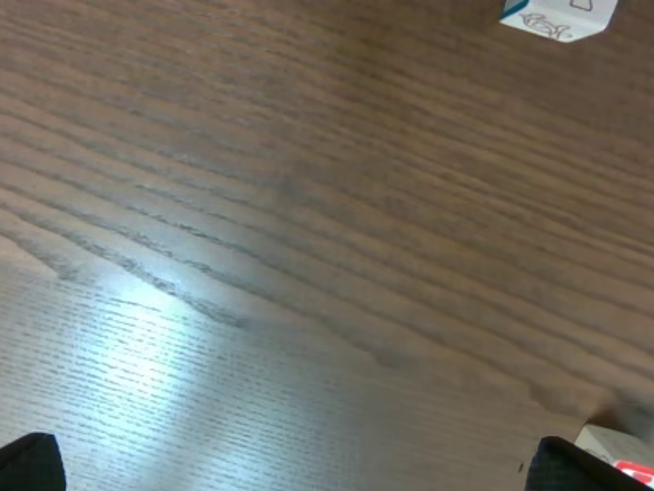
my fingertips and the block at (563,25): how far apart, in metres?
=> Approx. 0.191 meters
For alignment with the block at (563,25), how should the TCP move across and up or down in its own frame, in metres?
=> Right 0.103 meters, up 0.075 meters
